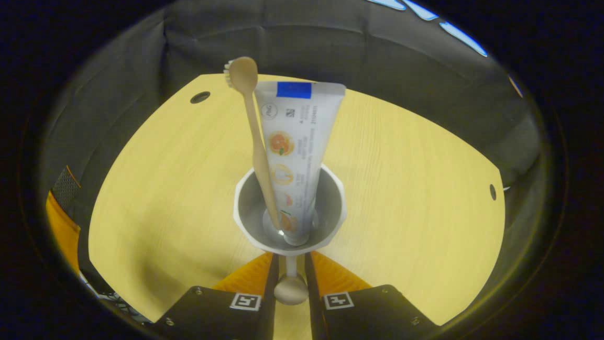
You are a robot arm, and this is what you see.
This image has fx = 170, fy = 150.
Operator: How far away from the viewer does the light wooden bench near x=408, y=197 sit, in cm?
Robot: Around 22.8 centimeters.
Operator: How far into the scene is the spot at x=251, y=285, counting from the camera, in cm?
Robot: Around 7.6 centimeters.
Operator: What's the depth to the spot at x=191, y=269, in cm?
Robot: Around 15.5 centimeters.
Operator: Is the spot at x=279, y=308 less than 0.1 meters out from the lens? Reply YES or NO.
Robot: NO.
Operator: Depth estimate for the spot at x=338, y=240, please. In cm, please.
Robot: Around 19.3 centimeters.
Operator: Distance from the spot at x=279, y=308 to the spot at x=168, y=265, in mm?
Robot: Around 176 millimeters.
